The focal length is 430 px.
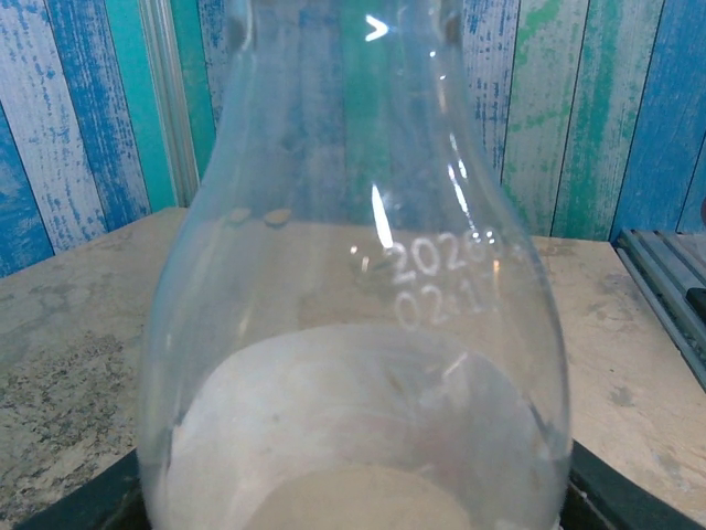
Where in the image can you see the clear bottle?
(353, 331)

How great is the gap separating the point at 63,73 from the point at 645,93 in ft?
2.529

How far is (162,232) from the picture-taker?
64.4cm

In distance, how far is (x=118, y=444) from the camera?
0.274m

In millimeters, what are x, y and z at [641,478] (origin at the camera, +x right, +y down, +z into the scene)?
(164, 122, 243)

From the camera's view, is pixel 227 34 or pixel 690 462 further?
pixel 227 34

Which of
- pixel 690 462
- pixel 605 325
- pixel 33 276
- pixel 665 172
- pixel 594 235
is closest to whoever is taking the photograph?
pixel 690 462

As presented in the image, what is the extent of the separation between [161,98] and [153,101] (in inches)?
0.54

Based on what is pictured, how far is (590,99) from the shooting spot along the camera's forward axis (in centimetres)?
56.8

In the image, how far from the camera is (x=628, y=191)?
601 mm

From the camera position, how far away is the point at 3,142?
1.685 feet

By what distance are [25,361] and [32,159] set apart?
12.64 inches

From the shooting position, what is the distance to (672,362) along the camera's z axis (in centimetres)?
33.9

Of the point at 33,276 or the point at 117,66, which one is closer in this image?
the point at 33,276

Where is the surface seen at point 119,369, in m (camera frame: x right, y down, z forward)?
(-0.190, 0.084, 0.344)

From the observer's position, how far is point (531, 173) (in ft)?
2.057

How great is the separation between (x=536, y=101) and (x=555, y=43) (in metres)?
0.072

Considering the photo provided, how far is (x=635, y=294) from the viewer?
0.443 meters
